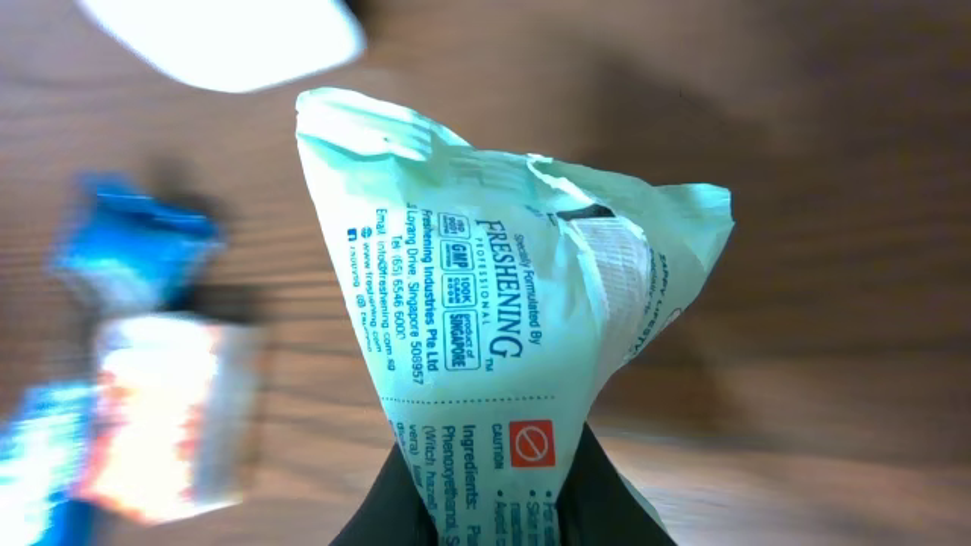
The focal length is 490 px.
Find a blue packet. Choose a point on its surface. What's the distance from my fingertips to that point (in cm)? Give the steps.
Where the fingertips would meet: at (480, 451), depth ≈ 9.5 cm
Blue packet: at (140, 243), depth ≈ 20.8 cm
Ahead = object depth − fingertip depth = 20.8 − 9.5 = 11.3 cm
Right of the fingertips ≈ -14.5 cm
Down from the fingertips ≈ -4.7 cm
Total distance = √(ahead² + right² + down²) = √(11.3² + (-14.5)² + (-4.7)²) = 19.0 cm
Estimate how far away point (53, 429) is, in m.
0.195
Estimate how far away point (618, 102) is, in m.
0.172
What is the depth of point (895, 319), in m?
0.137
